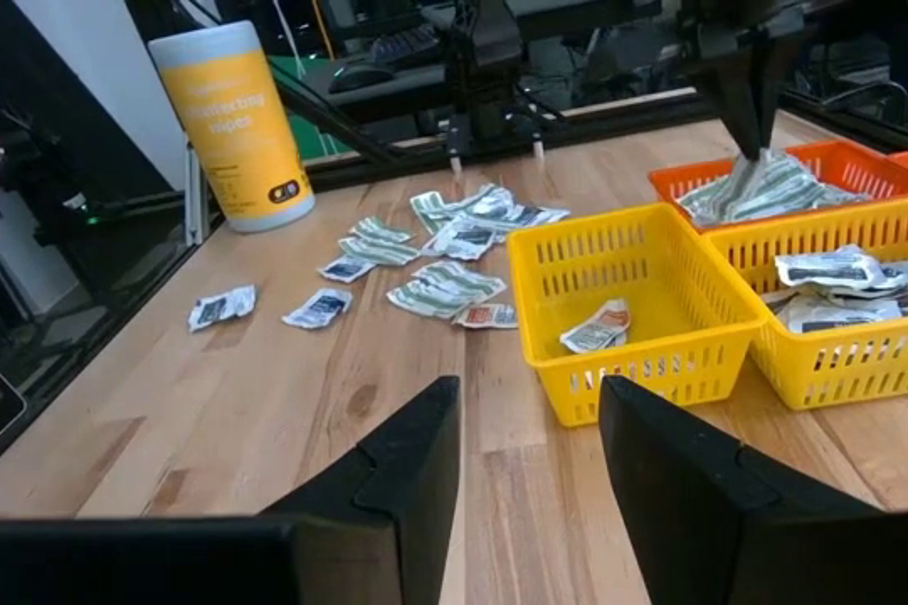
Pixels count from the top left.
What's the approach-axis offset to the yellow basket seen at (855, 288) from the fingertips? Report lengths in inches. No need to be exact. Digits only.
7
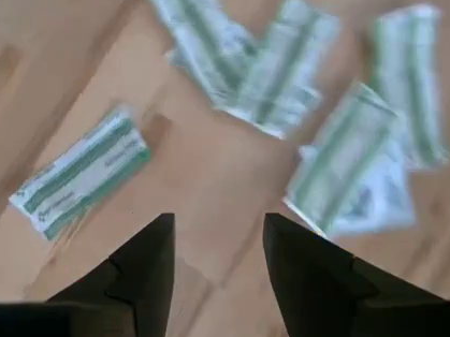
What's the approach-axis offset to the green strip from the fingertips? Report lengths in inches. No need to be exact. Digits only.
4
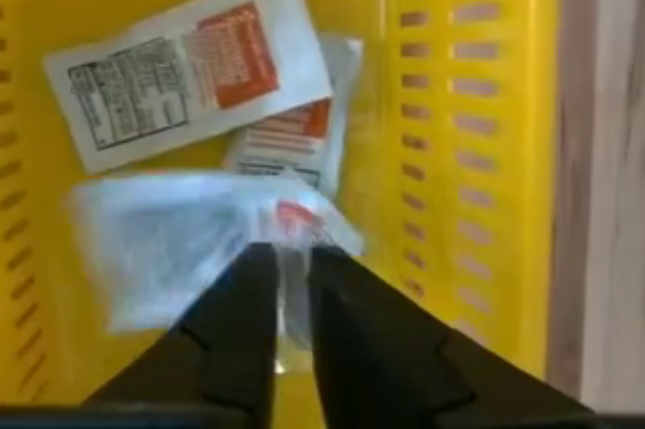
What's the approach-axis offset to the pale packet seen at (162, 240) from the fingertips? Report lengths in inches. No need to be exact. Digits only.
2
